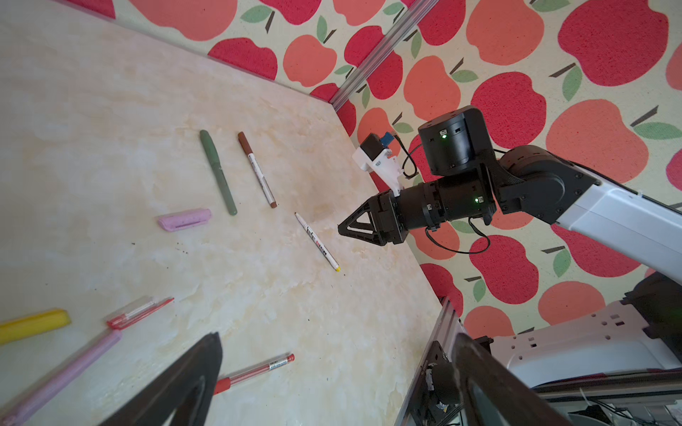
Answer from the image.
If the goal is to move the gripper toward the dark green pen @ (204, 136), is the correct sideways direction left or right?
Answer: left
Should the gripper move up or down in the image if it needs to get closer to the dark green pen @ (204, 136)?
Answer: up
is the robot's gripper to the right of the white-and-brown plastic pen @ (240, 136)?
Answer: Yes.
